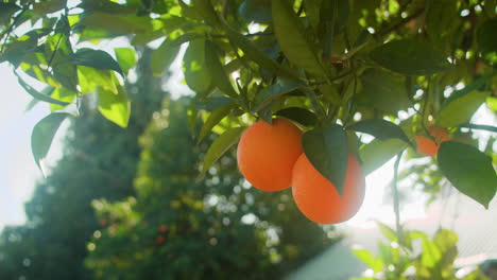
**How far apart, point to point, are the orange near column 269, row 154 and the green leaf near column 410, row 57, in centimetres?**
17.6 cm

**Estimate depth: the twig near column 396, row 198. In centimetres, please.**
71.7 cm

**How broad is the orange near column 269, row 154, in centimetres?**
7.8 cm

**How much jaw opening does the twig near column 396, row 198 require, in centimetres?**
0.5 cm

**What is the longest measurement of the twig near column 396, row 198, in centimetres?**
10.0 cm

